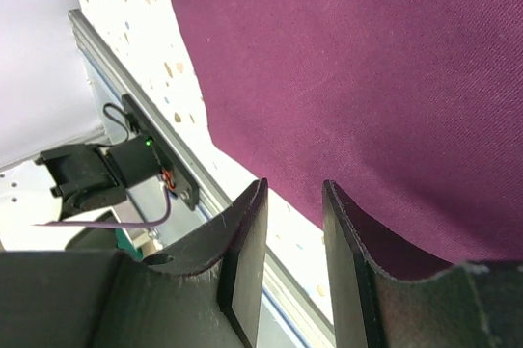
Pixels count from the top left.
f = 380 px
(1) Estimate the distance between the camera and the purple cloth at (400, 52). [cm] Roughly is fine. Format: JSON
Solution: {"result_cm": 12}
(2) how far left or right do the fingers have to go to be in line with the purple cloth at (400, 52)
[cm] Roughly is fine. Format: JSON Positive means right.
Solution: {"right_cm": 3}
